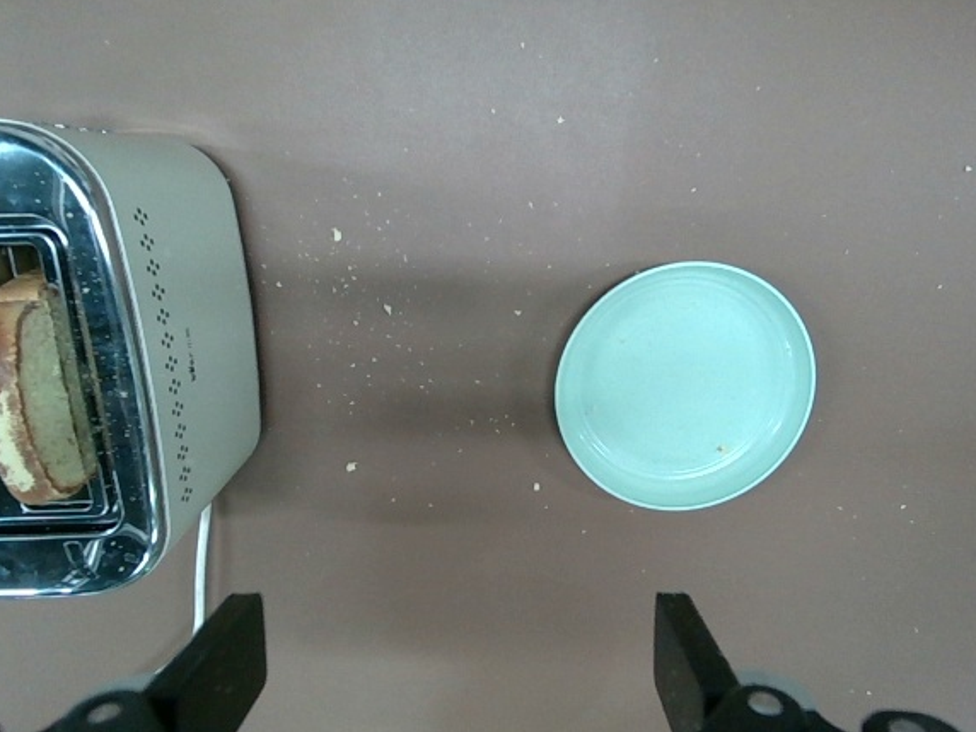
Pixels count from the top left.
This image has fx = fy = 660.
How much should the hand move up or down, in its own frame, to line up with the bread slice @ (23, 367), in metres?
0.047 metres up
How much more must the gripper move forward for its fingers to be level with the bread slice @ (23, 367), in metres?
0.125 metres
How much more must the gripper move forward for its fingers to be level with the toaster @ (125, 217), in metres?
0.169 metres
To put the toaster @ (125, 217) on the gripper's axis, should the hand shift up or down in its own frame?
up
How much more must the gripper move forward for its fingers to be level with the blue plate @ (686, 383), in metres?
0.355 metres
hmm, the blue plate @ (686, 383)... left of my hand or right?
right
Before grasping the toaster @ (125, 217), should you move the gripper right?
no
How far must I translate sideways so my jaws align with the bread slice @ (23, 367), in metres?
0.199 metres to the left
